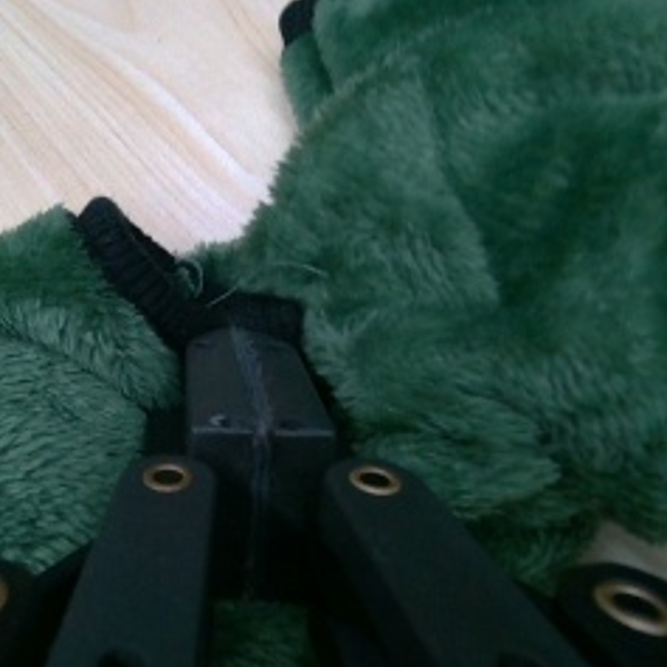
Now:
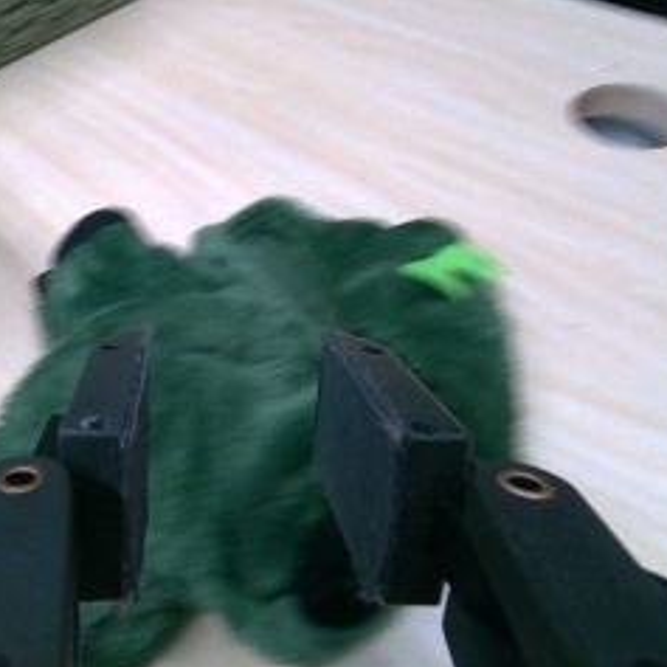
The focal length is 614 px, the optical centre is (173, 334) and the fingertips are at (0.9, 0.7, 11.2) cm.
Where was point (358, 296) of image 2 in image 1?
out of view
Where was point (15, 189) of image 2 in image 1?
out of view
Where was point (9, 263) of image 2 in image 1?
[224, 0]
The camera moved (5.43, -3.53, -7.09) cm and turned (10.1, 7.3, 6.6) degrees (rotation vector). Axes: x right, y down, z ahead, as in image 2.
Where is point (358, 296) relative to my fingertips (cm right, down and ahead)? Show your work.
In image 1: out of view, so can't triangulate
Depth ~ 19.2 cm
Right of the camera = (x - centre x) * depth / focal length = (358 - 173) * 19.2 / 614 = 5.8 cm
Down from the camera = (y - centre y) * depth / focal length = (296 - 334) * 19.2 / 614 = -1.2 cm
From the fingertips = (right, down, depth) - fingertips = (5.8, -1.2, 19.2) - (0.9, 0.7, 11.2) = (4.9, -1.9, 8.0) cm
Is that point where the fingertips would close? no
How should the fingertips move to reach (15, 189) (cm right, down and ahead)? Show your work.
In image 1: out of view, so can't triangulate
Depth ~ 30.0 cm
Right of the camera = (x - centre x) * depth / focal length = (15 - 173) * 30.0 / 614 = -7.7 cm
Down from the camera = (y - centre y) * depth / focal length = (189 - 334) * 30.0 / 614 = -7.1 cm
From the fingertips = (right, down, depth) - fingertips = (-7.7, -7.1, 30.0) - (0.9, 0.7, 11.2) = (-8.6, -7.8, 18.8) cm
Is that point where the fingertips would close? no
